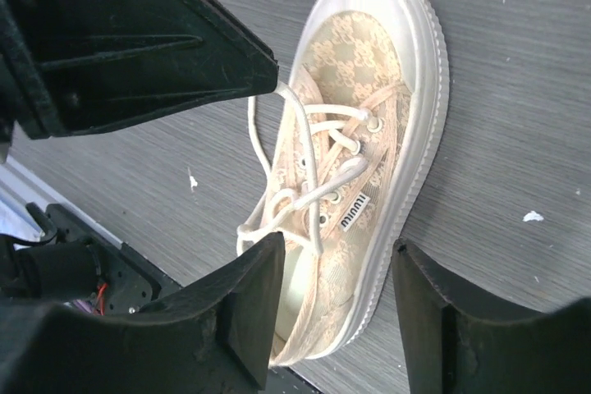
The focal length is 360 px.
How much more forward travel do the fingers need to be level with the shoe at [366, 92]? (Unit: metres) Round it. 0.11 meters.
